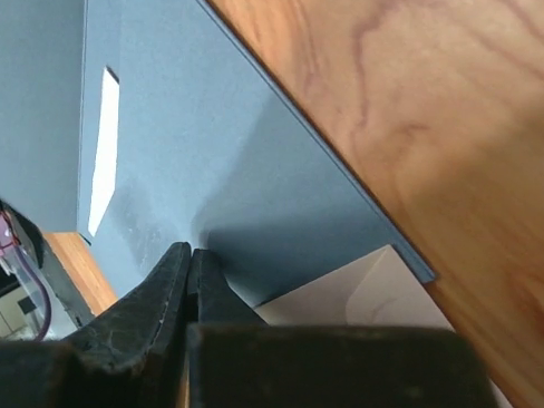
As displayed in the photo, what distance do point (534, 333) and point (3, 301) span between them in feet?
15.216

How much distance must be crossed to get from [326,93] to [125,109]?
8.2 cm

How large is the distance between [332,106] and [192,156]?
53 millimetres

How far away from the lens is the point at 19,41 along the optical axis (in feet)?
0.444

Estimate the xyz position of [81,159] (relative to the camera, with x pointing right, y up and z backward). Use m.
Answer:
(-0.084, 0.020, -0.203)

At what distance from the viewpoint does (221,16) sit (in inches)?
3.61

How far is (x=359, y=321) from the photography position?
4.06 inches

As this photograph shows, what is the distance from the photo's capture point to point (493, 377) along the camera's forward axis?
0.086 meters

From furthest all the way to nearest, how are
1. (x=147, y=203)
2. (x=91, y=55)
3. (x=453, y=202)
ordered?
(x=147, y=203), (x=91, y=55), (x=453, y=202)

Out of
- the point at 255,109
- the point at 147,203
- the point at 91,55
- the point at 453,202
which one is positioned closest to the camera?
the point at 453,202

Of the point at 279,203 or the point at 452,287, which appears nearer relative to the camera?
the point at 452,287

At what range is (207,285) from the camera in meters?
0.105

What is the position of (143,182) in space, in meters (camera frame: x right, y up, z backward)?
(-0.044, 0.007, -0.159)

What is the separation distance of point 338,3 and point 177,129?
6.3 cm

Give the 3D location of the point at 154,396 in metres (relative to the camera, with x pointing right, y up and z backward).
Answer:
(-0.016, -0.025, -0.062)

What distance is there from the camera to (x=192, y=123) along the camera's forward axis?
11.7cm

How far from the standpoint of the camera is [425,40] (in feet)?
0.213

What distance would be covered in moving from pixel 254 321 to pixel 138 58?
0.076 m

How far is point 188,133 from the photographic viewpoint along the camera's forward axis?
121 millimetres

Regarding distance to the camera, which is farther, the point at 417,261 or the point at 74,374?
the point at 417,261

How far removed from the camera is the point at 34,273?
0.519 m

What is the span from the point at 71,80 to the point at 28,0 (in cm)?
3.7
